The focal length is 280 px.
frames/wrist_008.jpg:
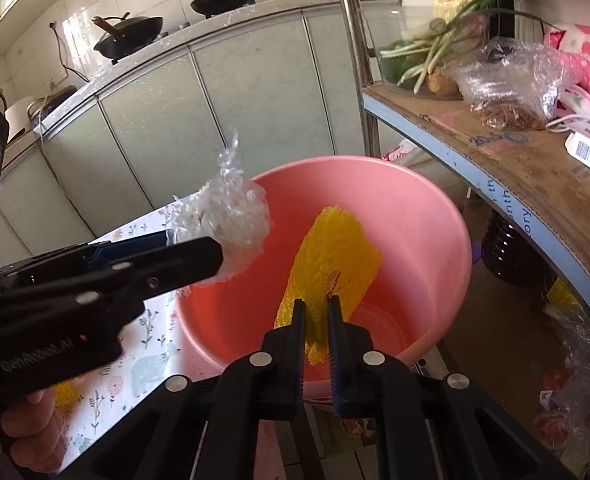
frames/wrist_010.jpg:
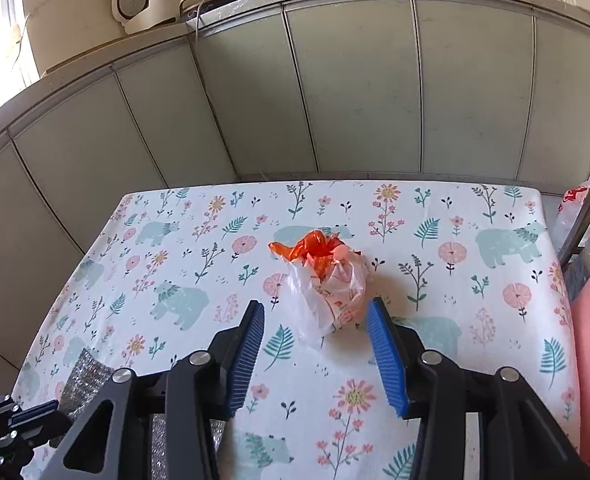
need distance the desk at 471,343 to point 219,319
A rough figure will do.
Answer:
~17 cm
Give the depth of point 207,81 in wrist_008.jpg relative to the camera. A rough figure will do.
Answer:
~80 cm
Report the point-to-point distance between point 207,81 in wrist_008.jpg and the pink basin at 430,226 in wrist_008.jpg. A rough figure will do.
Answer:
~90 cm
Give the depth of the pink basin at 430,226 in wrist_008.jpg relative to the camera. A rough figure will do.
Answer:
~22 cm
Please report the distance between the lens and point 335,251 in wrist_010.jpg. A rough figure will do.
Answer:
~16 cm
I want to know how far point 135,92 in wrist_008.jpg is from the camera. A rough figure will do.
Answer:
~76 cm
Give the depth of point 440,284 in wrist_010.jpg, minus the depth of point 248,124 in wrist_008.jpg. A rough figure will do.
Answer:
-77 cm
